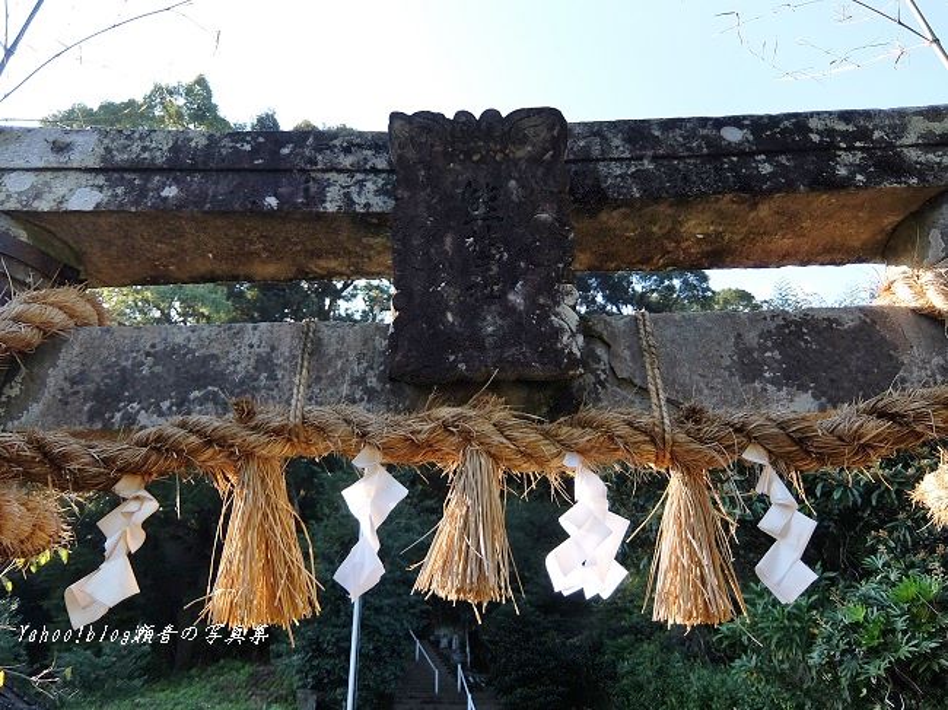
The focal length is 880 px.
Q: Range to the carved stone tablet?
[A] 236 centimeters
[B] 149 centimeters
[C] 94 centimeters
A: A
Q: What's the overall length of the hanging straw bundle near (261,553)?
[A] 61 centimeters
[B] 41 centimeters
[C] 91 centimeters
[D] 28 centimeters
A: B
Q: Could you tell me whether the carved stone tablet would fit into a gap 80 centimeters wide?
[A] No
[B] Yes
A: B
